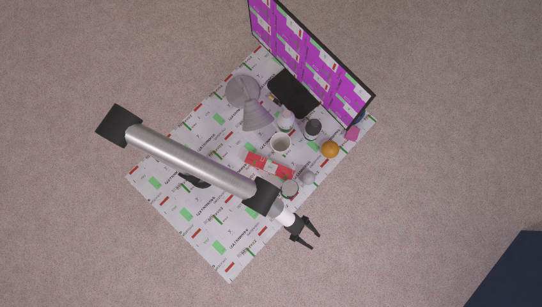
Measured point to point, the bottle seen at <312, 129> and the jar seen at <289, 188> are 0.8 ft apart.
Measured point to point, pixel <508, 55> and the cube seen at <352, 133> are 5.5 ft apart.
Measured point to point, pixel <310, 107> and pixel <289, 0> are 4.3 ft apart.
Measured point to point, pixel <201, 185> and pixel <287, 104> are 1.6 ft apart.
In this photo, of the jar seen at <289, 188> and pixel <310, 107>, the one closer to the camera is the jar seen at <289, 188>.
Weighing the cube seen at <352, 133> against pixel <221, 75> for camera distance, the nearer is the cube seen at <352, 133>.
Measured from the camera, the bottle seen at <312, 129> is 3.9 ft away.
